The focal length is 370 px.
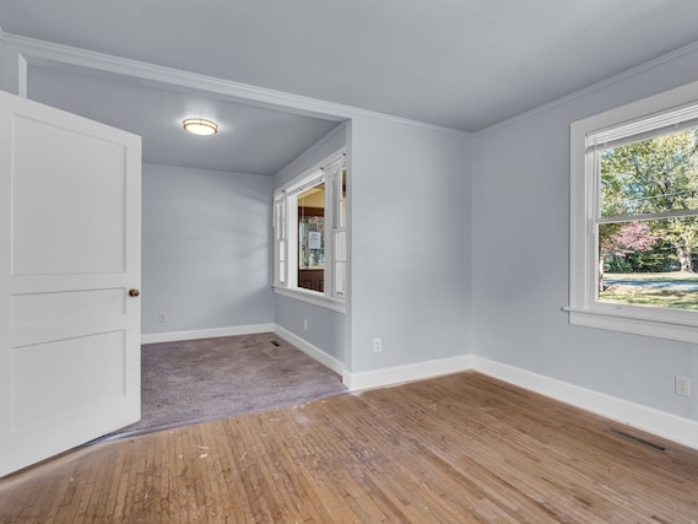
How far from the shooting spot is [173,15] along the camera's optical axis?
6.70 feet

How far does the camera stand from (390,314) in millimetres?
3499

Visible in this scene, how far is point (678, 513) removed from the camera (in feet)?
5.54

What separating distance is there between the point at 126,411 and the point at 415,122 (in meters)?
3.39

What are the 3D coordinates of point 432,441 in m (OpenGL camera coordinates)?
(0.55, -1.17, -2.39)

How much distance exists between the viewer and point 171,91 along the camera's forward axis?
290cm

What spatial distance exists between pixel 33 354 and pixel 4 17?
1877mm

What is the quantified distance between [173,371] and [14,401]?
189 cm

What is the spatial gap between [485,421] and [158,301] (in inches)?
179

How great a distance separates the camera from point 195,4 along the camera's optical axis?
1.95m

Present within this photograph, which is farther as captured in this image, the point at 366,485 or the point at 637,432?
the point at 637,432

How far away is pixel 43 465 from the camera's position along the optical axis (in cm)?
216

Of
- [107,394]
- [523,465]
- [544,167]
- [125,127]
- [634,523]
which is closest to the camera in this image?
[634,523]

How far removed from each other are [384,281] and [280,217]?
2.73m

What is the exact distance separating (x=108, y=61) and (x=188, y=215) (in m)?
3.14

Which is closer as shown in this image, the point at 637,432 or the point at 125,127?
the point at 637,432

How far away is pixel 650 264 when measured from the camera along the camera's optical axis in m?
2.58

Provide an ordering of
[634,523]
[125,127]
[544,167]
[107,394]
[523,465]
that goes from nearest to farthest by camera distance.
[634,523] < [523,465] < [107,394] < [544,167] < [125,127]

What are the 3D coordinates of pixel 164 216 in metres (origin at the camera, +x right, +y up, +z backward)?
(-2.61, 0.65, -5.31)

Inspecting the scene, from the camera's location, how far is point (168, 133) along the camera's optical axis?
3.97m

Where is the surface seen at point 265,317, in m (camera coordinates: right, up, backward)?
(-1.32, -0.88, -5.90)

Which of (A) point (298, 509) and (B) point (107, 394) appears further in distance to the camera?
(B) point (107, 394)

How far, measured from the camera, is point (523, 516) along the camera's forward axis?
1.68m
